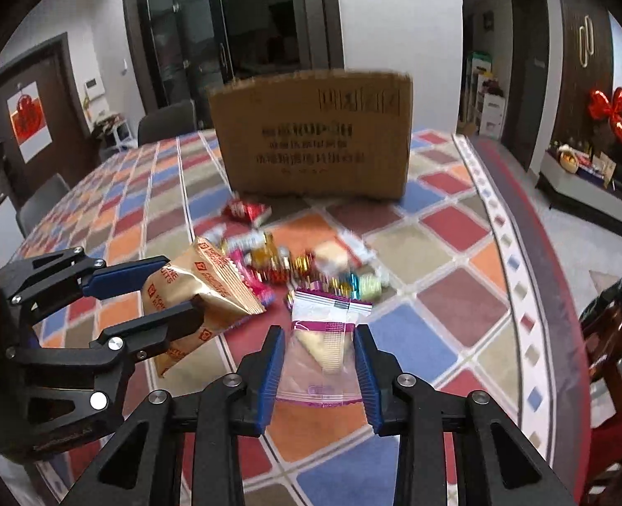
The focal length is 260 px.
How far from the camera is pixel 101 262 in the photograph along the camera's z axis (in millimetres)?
112

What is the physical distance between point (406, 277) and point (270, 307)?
0.122m

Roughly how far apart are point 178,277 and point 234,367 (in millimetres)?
94

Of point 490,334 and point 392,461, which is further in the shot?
point 490,334

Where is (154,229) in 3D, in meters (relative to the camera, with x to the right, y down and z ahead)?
(-0.231, -0.037, 0.325)

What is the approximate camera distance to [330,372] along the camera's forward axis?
10.5cm

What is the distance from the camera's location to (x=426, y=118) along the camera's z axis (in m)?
1.099

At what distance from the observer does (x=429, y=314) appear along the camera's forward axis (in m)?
0.186

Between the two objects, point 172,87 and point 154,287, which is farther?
point 172,87

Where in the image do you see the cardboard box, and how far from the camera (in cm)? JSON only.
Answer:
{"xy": [314, 139], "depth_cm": 26.2}

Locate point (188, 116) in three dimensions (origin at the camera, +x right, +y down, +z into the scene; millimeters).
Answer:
(-460, -510, 777)

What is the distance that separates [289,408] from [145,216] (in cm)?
37.2

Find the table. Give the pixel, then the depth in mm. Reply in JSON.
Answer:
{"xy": [418, 338], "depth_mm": 173}

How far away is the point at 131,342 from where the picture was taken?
0.080 meters

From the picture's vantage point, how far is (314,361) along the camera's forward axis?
108 millimetres

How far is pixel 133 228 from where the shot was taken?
0.339 m

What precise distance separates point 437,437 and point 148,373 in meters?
0.221

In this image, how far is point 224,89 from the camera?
0.239 meters

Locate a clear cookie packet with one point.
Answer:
[327, 346]

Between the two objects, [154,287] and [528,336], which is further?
[528,336]
